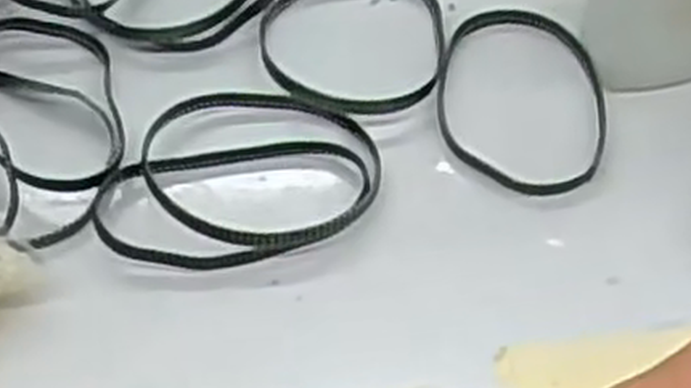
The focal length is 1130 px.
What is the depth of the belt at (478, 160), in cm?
32.7
